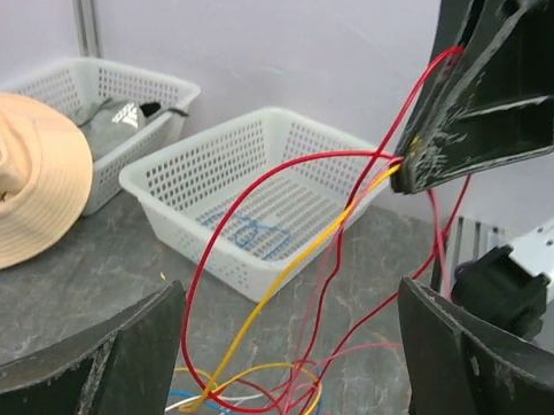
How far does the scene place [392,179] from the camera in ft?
0.598

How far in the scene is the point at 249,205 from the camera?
2.350ft

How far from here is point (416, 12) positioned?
2.121ft

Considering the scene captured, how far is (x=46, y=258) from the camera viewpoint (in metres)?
0.580

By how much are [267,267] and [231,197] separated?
0.274 m

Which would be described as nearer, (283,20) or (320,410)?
(320,410)

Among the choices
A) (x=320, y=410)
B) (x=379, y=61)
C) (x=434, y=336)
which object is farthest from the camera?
(x=379, y=61)

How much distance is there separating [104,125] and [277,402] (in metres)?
0.477

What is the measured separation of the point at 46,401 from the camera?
2.63 inches

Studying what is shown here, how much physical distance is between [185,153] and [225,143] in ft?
0.260

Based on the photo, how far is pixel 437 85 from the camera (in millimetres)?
186

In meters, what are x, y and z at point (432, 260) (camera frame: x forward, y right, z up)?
(0.669, 0.237, -0.081)

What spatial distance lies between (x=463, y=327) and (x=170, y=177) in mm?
555

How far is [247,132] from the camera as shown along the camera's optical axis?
0.722m

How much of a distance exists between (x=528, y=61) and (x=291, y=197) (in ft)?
1.850

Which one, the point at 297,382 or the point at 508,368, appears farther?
the point at 297,382

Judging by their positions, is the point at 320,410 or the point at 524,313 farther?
the point at 320,410

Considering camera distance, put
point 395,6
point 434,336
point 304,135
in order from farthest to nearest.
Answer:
point 304,135 > point 395,6 > point 434,336

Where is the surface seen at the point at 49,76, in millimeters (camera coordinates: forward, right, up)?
(807, -394, 227)

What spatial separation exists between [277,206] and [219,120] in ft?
0.779

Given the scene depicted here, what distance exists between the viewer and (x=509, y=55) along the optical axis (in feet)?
0.631

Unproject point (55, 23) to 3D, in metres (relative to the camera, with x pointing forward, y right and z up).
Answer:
(0.804, -0.381, 0.316)

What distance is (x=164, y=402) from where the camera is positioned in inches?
4.84
